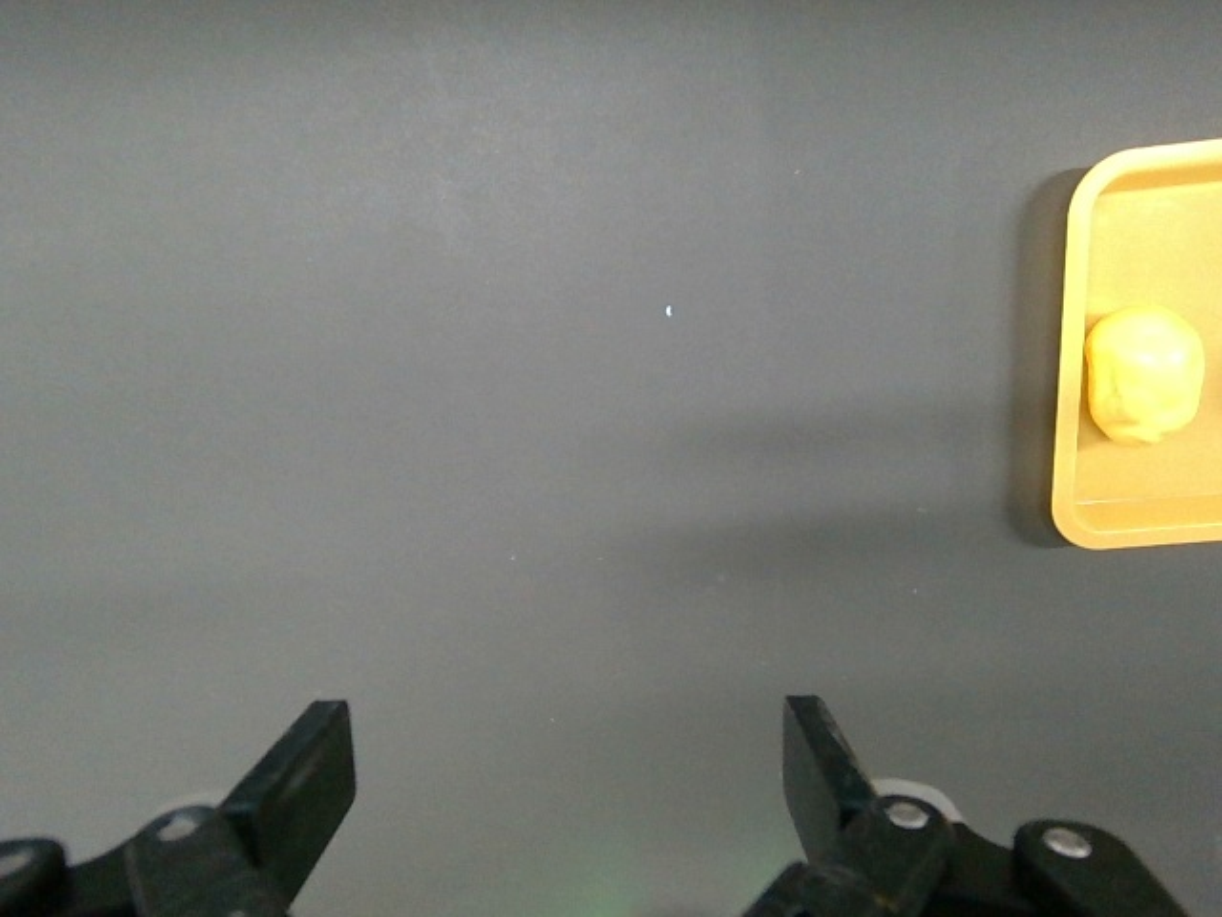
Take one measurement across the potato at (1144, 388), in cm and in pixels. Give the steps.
Real size: about 8.6 cm
Edges: (1144, 308), (1144, 444)
Size in pixels = 444 - 308 = 136 px
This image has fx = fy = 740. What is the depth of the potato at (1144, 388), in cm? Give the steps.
Distance = focal length * real size / size in pixels = 740 * 8.6 / 136 = 46.8 cm
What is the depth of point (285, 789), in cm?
12.0
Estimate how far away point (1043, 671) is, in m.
0.57
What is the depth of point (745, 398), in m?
0.53
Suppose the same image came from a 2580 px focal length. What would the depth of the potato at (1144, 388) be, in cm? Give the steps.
Distance = focal length * real size / size in pixels = 2580 * 8.6 / 136 = 163.1 cm
